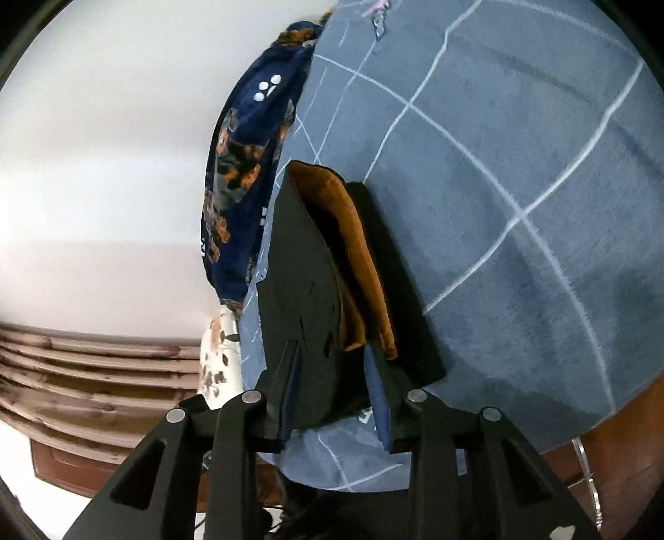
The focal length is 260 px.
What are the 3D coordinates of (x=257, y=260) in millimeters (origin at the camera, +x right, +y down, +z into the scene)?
(-189, -56, 645)

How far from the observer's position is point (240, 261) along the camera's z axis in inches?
25.75

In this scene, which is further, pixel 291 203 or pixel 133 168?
pixel 133 168

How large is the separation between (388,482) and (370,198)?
236 mm

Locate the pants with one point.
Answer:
[307,290]

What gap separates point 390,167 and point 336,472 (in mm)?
294

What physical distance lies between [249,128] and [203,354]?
1045mm

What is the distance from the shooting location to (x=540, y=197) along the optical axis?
0.079m

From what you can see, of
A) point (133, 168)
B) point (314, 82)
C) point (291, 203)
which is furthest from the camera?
point (133, 168)

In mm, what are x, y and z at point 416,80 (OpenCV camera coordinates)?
(65, -152, 142)

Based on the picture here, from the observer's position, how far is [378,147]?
189mm

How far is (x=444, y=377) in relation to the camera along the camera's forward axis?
12.6cm

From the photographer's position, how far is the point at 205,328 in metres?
1.248

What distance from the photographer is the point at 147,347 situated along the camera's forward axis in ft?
3.752

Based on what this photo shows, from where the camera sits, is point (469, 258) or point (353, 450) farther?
point (353, 450)

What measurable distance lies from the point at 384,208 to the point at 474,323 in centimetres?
10.9

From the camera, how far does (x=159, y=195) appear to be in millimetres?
626

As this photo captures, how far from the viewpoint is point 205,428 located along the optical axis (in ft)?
0.215
